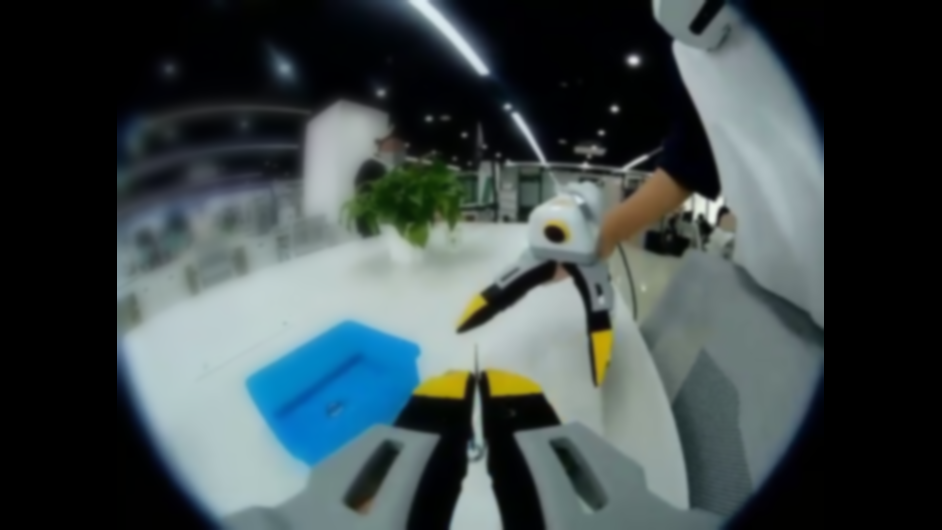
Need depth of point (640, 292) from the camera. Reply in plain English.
Roughly 265.6 centimeters from the viewpoint.
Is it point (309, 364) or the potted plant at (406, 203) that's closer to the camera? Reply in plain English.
That's point (309, 364).
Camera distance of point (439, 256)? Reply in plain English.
80.4 centimeters.
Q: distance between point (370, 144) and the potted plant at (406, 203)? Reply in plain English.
Looks like 328.5 centimeters.
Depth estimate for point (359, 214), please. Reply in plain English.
It's roughly 59.5 centimeters from the lens.
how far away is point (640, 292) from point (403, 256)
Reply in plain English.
They're about 321.2 centimeters apart.
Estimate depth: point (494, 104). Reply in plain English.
About 339.9 centimeters from the camera.
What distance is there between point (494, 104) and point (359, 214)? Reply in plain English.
About 395.1 centimeters apart.
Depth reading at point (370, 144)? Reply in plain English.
301.8 centimeters.
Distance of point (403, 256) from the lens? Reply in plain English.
About 72.4 centimeters from the camera.
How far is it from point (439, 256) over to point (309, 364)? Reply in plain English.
roughly 62.5 centimeters
